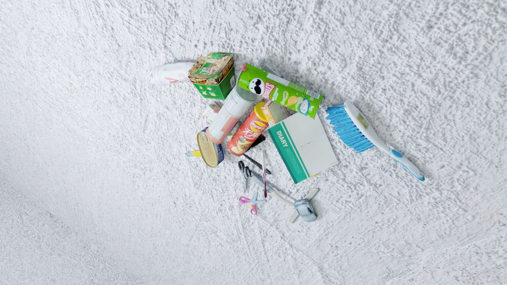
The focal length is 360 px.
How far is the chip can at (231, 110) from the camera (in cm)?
111.4
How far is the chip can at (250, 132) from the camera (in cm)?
115.6
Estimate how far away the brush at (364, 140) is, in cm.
98.2
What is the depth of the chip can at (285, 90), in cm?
99.0
